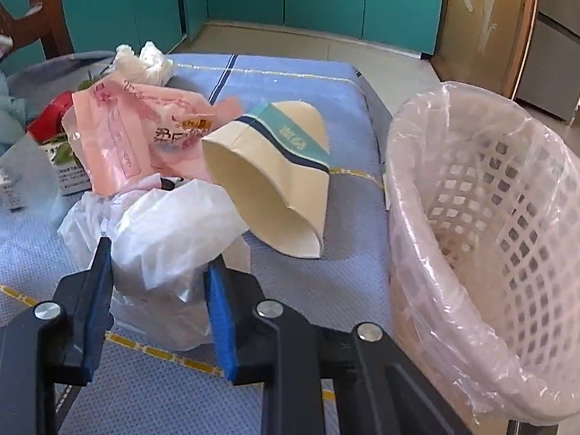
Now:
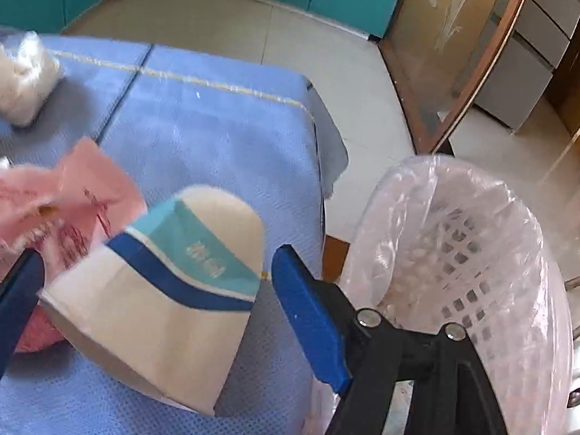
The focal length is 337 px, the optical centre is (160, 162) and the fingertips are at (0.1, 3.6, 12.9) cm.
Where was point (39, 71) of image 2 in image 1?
[160, 64]
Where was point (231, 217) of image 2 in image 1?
[303, 113]
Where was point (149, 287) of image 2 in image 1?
[265, 139]
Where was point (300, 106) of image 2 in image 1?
[350, 82]
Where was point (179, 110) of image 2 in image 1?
[264, 90]
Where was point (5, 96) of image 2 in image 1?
[138, 79]
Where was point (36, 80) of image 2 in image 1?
[159, 69]
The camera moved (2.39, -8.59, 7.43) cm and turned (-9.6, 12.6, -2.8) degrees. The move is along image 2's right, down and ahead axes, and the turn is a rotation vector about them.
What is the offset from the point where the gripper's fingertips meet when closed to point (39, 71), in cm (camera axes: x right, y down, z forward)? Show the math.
In image 1: (160, 64)
Lens distortion: small
Without the rotation = (160, 64) rotated by (9.6, -12.6, 2.8) degrees = (89, -6)
Shift in y = -6 - 71 = -77 px
Pixels from centre = -6 - 162 = -168 px
Depth = (focal length · move down - pixels from centre · move ahead) / shift = (337 · (-8.59) - (-168) · 7.43) / (-77) = (-2894.83 - (-1248.24)) / (-77) = -1646.59 / (-77) = 21.4 cm
Right of the camera ≈ -8.3 cm
Down from the camera ≈ -6.2 cm
From the fingertips = (right, down, depth) - fingertips = (-8.3, -6.2, 21.4) - (0.1, 3.6, 12.9) = (-8.4, -9.8, 8.5) cm
Between the fingers? no
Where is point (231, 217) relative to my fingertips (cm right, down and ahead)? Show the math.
In image 1: (303, 113)
Lens distortion: small
Without the rotation = (303, 113) rotated by (9.6, -12.6, 2.8) degrees = (229, 64)
Shift in y = 64 - 217 = -153 px
Pixels from centre = 64 - 162 = -98 px
Depth = (focal length · move down - pixels from centre · move ahead) / shift = (337 · (-8.59) - (-98) · 7.43) / (-153) = (-2894.83 - (-728.14)) / (-153) = -2166.69 / (-153) = 14.2 cm
Right of the camera = (x - centre x) · depth / focal length = (231 - 160) · 14.2 / 337 = 3.0 cm
Down from the camera = (y - centre y) · depth / focal length = (217 - 162) · 14.2 / 337 = 2.3 cm
From the fingertips = (right, down, depth) - fingertips = (3.0, 2.3, 14.2) - (0.1, 3.6, 12.9) = (2.9, -1.3, 1.3) cm
Between the fingers? maybe
